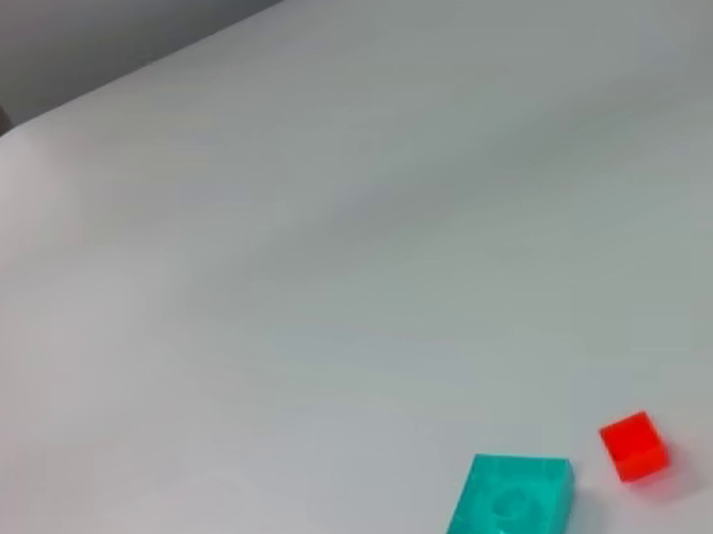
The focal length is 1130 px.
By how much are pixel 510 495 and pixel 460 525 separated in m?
0.02

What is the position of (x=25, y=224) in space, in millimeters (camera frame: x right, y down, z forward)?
(-169, -21, 605)

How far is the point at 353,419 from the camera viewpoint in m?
0.40

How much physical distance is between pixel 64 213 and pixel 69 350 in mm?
117

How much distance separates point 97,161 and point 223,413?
245mm

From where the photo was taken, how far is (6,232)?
0.61 meters

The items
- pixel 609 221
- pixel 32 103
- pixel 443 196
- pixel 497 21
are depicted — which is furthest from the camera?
pixel 32 103

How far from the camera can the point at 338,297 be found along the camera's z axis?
454 millimetres

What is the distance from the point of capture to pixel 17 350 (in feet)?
1.70

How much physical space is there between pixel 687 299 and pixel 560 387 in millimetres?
53

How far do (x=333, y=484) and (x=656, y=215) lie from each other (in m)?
0.15

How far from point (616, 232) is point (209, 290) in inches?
7.07

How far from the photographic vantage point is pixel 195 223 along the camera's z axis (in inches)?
21.28

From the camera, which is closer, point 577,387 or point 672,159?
point 577,387

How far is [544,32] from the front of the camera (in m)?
0.55

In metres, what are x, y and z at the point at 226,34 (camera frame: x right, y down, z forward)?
(-0.077, -0.139, 0.690)

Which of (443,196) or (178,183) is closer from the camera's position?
(443,196)

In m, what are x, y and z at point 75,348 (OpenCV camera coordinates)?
(-0.120, 0.035, 0.502)

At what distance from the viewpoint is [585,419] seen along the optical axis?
355 mm

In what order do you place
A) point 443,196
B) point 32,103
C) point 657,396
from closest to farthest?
point 657,396
point 443,196
point 32,103

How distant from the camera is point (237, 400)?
0.43 metres

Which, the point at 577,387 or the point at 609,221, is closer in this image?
the point at 577,387

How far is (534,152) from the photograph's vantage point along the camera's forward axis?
0.47 m
